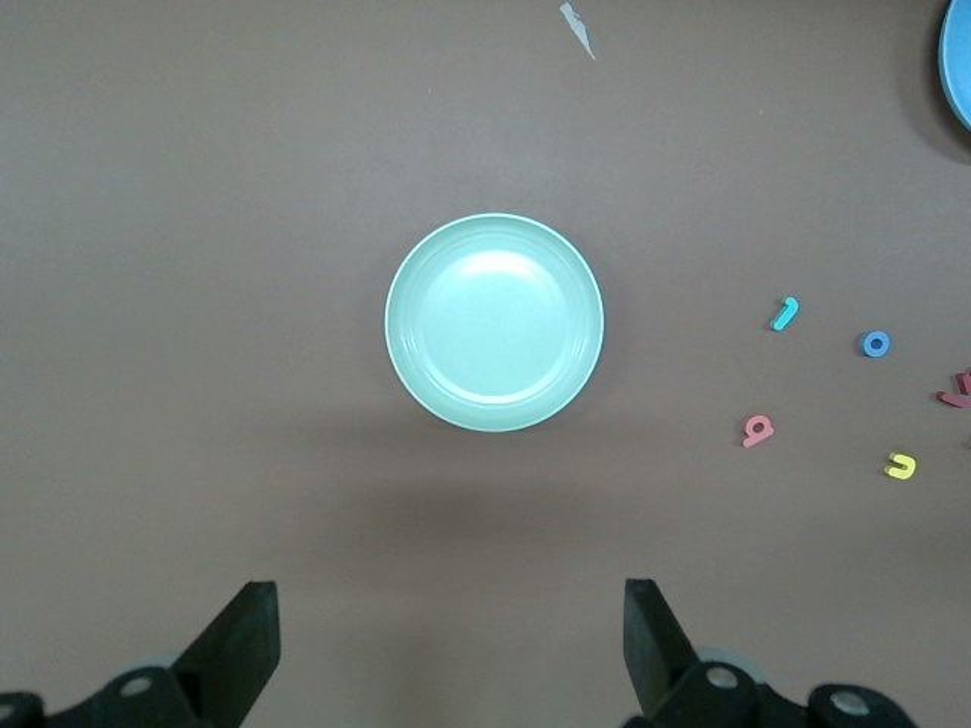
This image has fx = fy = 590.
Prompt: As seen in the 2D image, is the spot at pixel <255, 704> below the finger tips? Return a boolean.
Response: true

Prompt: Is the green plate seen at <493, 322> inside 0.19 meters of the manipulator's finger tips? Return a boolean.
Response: false

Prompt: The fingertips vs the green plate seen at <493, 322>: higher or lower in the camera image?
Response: lower

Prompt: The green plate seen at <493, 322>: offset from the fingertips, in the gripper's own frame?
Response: right 0.013 meters, up 0.073 meters, forward 0.395 meters

